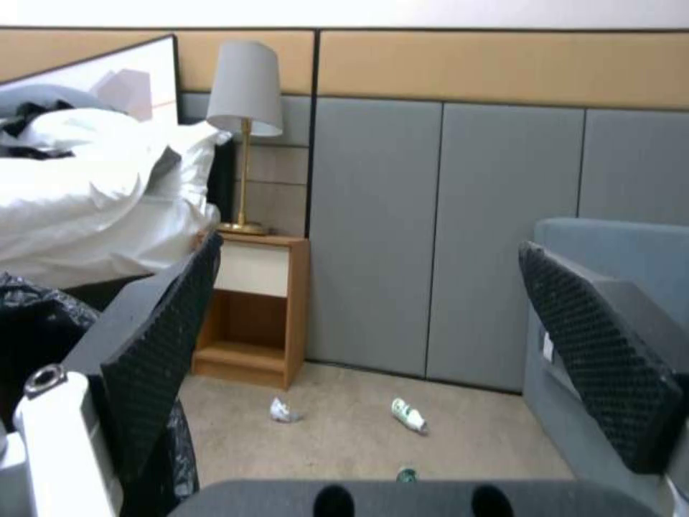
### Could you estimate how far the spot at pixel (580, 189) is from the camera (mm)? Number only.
1363

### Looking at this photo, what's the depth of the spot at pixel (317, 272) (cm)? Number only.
153.2

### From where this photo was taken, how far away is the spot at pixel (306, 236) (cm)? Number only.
152.3

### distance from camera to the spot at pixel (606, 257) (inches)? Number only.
45.6

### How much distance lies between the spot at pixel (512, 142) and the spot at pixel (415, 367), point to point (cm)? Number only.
79.6

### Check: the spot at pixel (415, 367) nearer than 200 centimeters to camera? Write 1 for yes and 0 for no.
1

